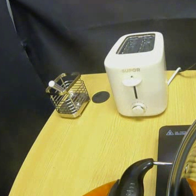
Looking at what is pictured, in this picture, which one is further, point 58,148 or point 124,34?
point 124,34

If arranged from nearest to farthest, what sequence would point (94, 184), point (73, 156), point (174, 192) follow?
point (174, 192), point (94, 184), point (73, 156)

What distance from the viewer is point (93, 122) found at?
434 mm

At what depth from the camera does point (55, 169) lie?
34.8 centimetres

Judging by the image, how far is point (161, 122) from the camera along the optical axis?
0.371m

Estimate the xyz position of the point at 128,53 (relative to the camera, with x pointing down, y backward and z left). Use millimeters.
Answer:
(-104, -346, -59)

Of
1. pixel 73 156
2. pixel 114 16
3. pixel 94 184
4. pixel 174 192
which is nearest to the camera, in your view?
pixel 174 192

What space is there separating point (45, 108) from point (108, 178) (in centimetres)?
59.6

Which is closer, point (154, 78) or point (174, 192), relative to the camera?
point (174, 192)

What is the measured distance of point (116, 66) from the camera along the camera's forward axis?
0.327 meters

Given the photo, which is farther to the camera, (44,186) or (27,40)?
(27,40)

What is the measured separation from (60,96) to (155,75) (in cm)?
23.2

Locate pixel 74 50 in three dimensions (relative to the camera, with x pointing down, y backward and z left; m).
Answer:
(-0.208, -0.669, 0.101)

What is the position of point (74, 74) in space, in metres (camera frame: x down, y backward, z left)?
(-0.072, -0.473, 0.066)

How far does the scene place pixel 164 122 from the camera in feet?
1.207

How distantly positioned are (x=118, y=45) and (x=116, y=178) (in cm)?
32.8

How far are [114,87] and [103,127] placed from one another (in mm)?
114

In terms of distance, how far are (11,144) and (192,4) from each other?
92.4cm

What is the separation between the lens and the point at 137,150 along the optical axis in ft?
1.078

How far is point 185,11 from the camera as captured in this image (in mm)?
453

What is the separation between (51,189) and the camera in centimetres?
30.9

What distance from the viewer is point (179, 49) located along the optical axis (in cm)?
53.9

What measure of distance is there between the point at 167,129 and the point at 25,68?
2.109 ft
